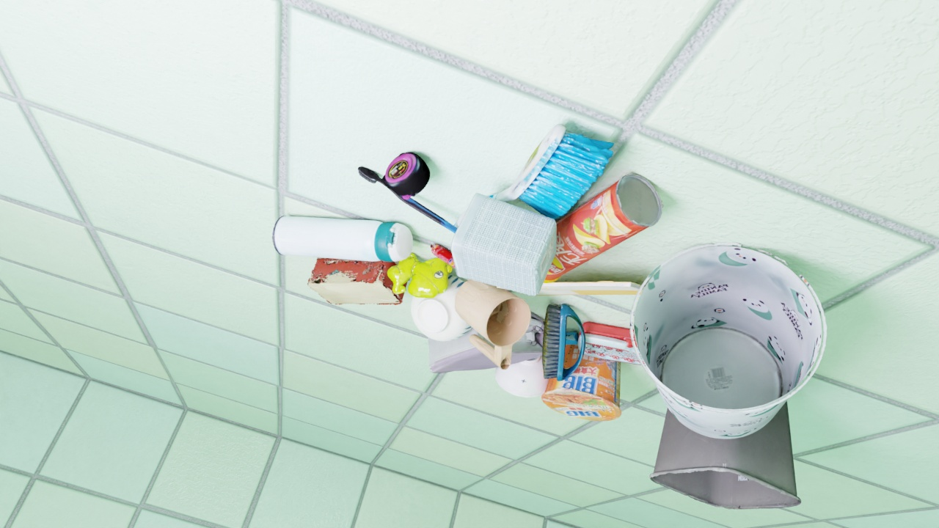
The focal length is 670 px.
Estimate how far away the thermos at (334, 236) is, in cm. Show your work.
Edge pixels: (273, 235), (413, 243)
Physical size across the line of sight ≈ 22.4 cm
Apparent size = √((413 - 273)² + (243 - 235)²) = 140 px
Distance = focal length × physical size / apparent size = 670 × 22.4 / 140 = 107.2 cm
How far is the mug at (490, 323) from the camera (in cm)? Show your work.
Edge pixels: (455, 297), (526, 332)
Physical size across the line of sight ≈ 12.8 cm
Apparent size = √((526 - 455)² + (332 - 297)²) = 79 px
Distance = focal length × physical size / apparent size = 670 × 12.8 / 79 = 108.6 cm
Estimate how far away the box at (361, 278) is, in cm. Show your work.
Edge pixels: (312, 289), (401, 295)
Physical size across the line of sight ≈ 15.8 cm
Apparent size = √((401 - 312)² + (295 - 289)²) = 89 px
Distance = focal length × physical size / apparent size = 670 × 15.8 / 89 = 118.9 cm
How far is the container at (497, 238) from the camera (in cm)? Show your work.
Edge pixels: (454, 231), (551, 261)
Physical size across the line of sight ≈ 12.9 cm
Apparent size = √((551 - 454)² + (261 - 231)²) = 102 px
Distance = focal length × physical size / apparent size = 670 × 12.9 / 102 = 84.7 cm
